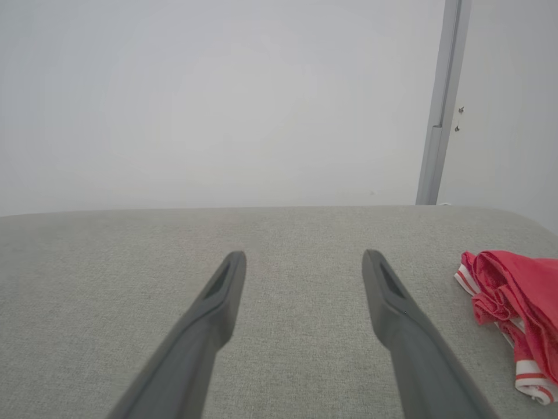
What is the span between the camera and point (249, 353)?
0.783 ft

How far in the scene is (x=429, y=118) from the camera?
595mm

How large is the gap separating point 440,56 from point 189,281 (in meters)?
0.611

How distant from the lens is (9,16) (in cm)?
56.4

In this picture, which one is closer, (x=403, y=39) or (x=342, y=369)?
(x=342, y=369)

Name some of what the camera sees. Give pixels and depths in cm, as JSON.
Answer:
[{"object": "post", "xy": [440, 105], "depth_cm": 59.4}]

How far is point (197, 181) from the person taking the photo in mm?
713

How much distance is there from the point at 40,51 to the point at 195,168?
0.385 m

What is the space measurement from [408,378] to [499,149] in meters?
0.803

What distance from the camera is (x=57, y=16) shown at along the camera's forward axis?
556 millimetres

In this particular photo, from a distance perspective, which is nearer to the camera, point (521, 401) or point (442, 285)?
point (521, 401)

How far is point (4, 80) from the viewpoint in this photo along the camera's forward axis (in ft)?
2.067

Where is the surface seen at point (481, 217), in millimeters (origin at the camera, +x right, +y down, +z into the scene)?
(310, 13, 415)

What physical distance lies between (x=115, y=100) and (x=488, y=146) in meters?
0.870

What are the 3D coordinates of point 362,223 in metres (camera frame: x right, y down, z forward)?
(0.122, 0.020, 0.409)

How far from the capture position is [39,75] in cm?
62.0

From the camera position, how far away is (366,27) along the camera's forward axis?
52.7cm

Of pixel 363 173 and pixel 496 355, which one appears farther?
pixel 363 173
